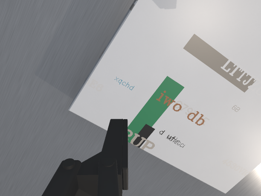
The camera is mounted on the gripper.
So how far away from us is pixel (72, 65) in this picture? 175 mm
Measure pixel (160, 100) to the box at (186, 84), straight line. 23 mm
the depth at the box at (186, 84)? 163 mm
